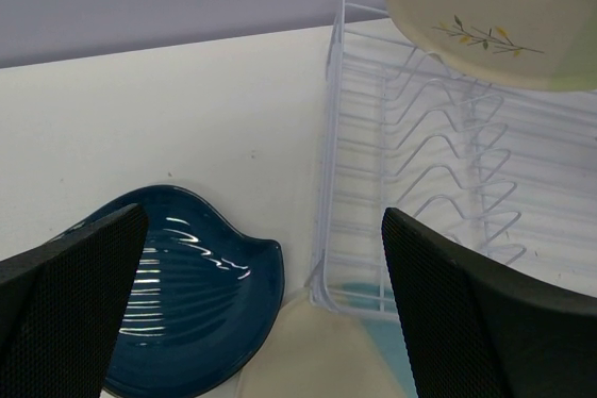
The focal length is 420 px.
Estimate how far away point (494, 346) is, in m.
0.072
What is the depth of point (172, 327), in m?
0.319
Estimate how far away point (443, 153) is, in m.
0.450
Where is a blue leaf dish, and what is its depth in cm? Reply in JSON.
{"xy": [205, 300], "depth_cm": 33.1}
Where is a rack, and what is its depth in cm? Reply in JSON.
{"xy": [510, 171], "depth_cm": 45.8}
